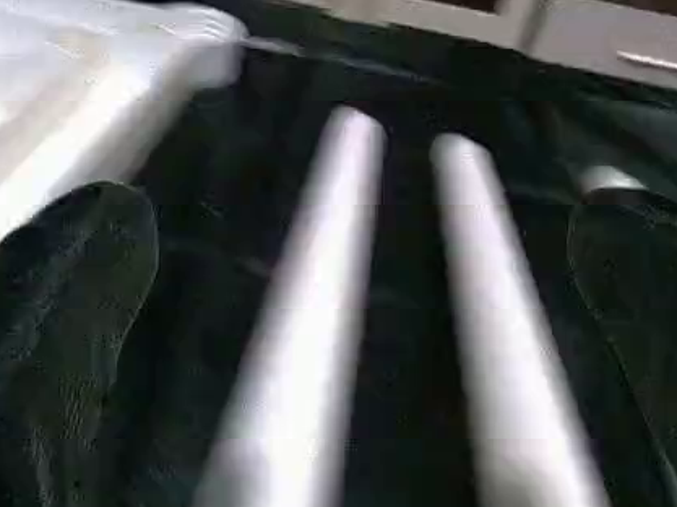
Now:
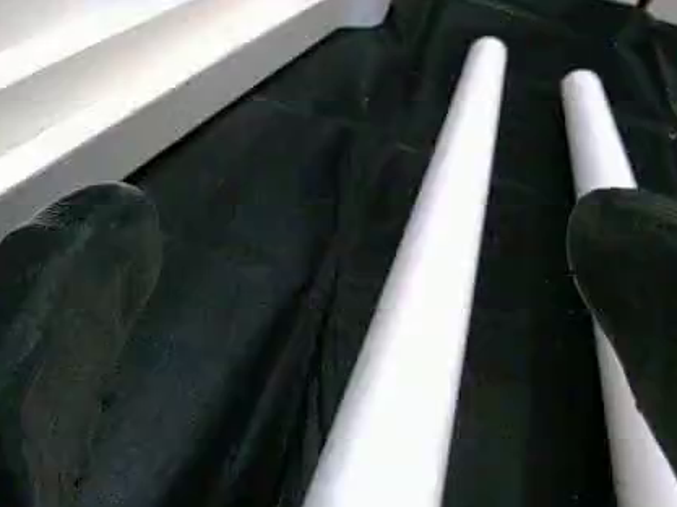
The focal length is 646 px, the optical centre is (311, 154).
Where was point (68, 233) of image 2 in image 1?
on the gripper
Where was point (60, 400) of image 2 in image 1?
on the gripper
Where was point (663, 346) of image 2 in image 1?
on the gripper
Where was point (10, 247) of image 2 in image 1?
on the gripper
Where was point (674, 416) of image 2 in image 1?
on the gripper
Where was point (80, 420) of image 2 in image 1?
on the gripper
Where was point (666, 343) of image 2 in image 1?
on the gripper
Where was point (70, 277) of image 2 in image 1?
on the gripper
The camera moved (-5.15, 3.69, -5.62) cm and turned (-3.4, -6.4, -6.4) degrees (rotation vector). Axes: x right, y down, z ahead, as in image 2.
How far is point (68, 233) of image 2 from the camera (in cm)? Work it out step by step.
In image 1: it moves with the camera, so can't triangulate
Depth ≈ 7.9 cm
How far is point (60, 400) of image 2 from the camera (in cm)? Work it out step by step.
In image 1: it moves with the camera, so can't triangulate
Depth ≈ 7.0 cm
